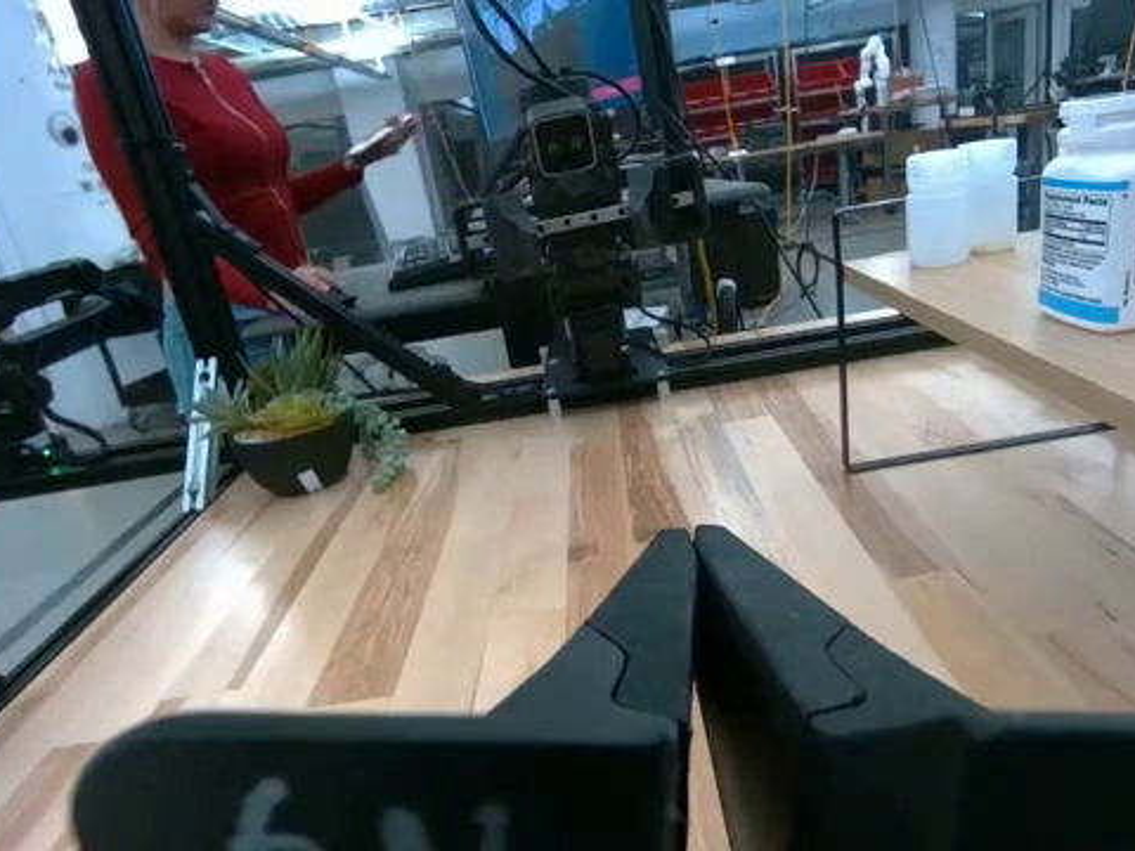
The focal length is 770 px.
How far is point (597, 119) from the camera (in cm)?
56.0
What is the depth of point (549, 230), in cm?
56.1
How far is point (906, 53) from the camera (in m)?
3.31
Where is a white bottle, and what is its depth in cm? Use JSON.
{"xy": [1121, 187], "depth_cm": 27.4}
